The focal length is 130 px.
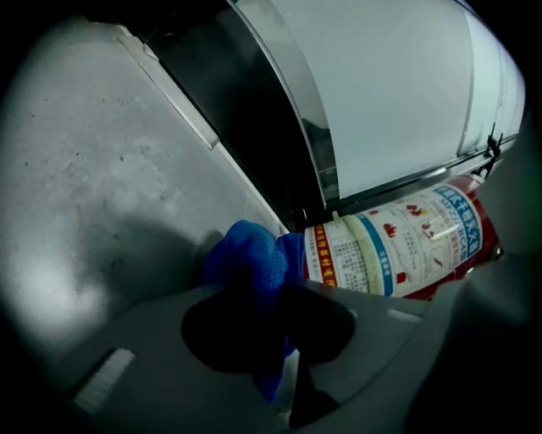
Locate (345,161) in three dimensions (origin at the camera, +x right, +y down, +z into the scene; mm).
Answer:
(196, -142, 292)

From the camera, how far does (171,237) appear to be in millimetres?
107

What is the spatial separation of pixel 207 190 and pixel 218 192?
0.083 feet

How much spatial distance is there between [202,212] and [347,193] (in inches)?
16.11

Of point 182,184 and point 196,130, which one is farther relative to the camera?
point 196,130

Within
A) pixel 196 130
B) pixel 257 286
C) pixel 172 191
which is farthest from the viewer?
pixel 196 130

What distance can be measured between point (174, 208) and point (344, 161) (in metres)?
0.367

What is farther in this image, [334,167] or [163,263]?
[334,167]

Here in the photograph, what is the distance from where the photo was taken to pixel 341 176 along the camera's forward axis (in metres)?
0.330

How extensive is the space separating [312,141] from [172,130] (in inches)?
10.42

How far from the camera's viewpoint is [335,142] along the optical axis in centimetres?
25.6

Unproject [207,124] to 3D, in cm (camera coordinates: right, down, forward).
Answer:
(-12.2, -17.7, 20.1)

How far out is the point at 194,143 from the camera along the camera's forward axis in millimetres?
164

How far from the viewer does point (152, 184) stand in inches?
3.88

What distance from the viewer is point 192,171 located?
152mm

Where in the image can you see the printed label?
[398, 242]

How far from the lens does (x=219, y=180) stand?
0.205 meters

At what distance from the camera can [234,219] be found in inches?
8.44
